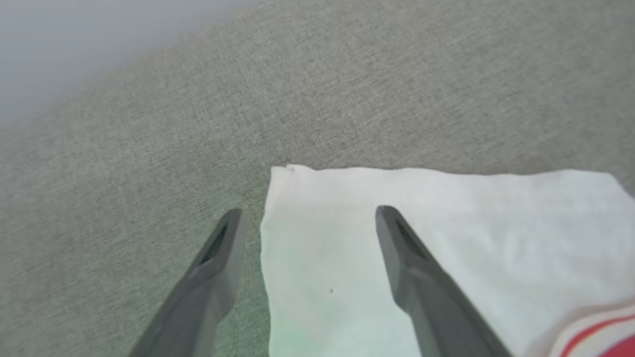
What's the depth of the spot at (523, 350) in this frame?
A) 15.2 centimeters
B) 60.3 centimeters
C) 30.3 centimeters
A) 15.2 centimeters
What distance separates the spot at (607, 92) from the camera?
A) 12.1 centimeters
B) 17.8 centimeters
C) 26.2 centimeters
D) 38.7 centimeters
B) 17.8 centimeters
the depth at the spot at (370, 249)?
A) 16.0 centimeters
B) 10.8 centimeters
A) 16.0 centimeters
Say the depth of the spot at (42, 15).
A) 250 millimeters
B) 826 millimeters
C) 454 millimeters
A) 250 millimeters
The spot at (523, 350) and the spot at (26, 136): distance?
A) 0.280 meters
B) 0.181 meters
A) 0.280 meters
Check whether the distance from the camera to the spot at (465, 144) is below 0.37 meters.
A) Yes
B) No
A) Yes
